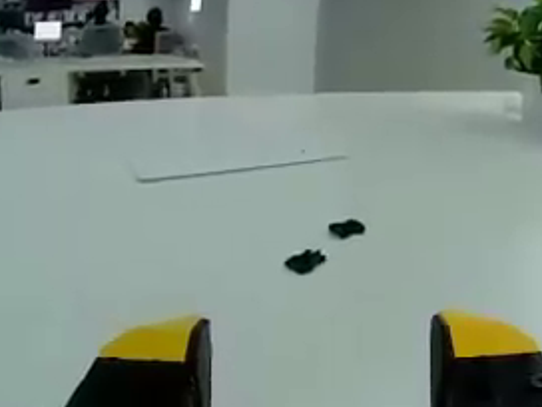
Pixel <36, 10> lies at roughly 406.3 centimetres from the camera.
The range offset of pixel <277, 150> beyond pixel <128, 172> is 11.3 centimetres.
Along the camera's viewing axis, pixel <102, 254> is 32.7 centimetres out.
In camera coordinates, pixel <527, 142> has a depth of 71.3 centimetres.
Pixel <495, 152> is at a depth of 63.9 centimetres.
